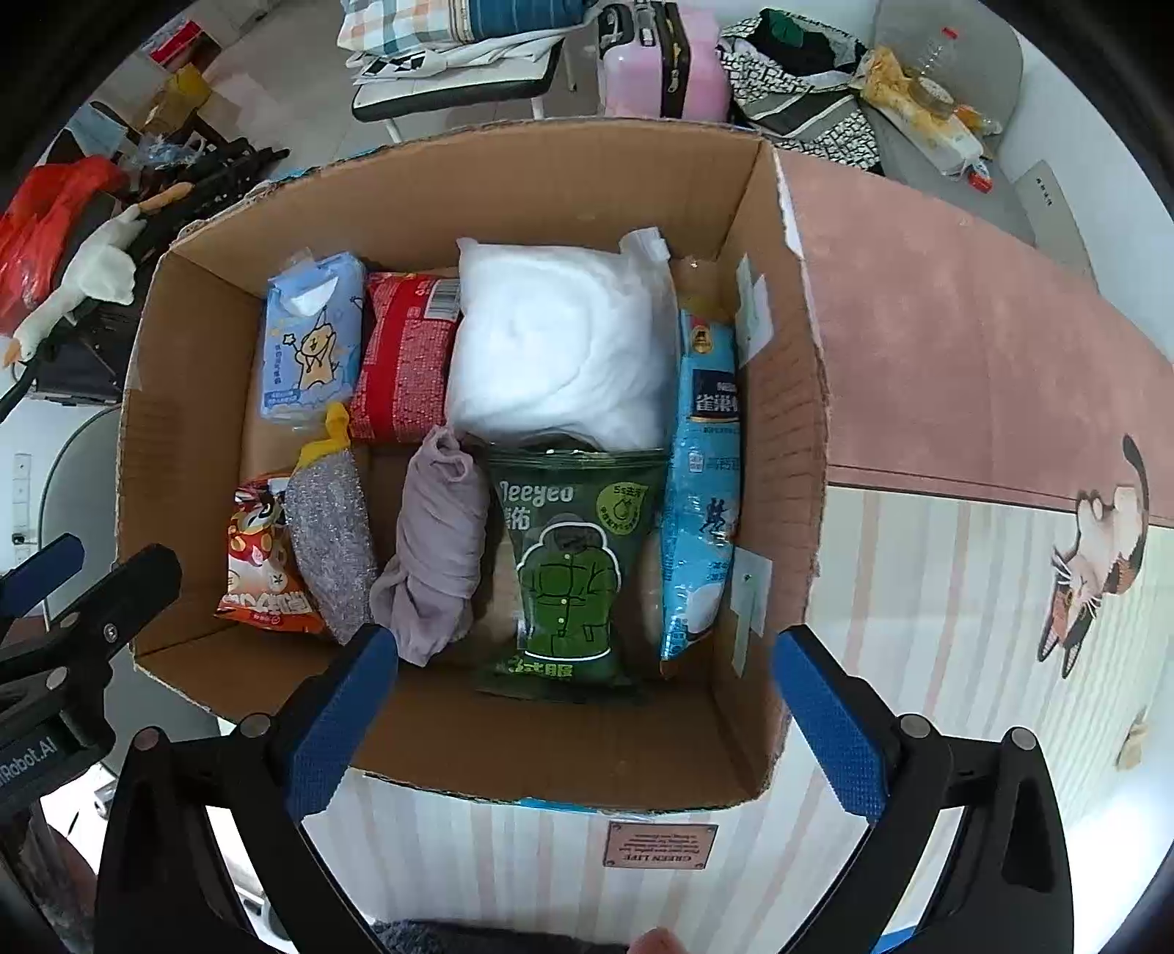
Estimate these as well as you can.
Which half of the photo would you search to find the blue tissue pack at pixel (308,338), left or right?
Left.
If you cropped inward from the right edge of this photo, which would be cut off first, the blue Nestle pouch at pixel (704,483) or the silver scrubber?
The blue Nestle pouch.
